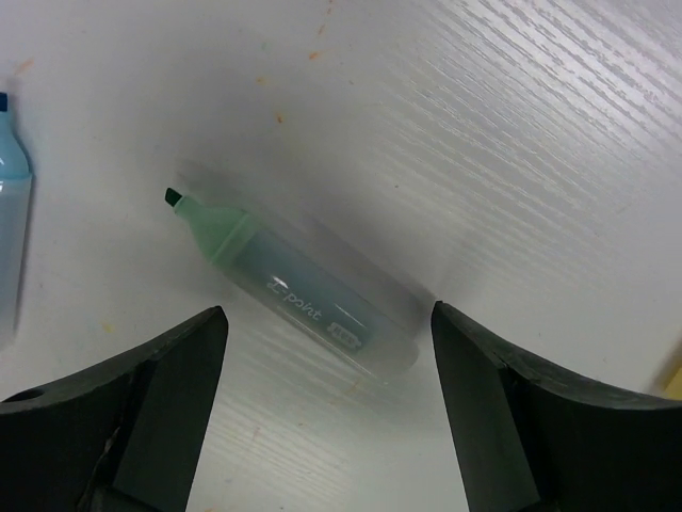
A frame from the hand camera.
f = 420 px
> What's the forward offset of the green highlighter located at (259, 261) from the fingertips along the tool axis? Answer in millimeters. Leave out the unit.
13
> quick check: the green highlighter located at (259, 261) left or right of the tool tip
left
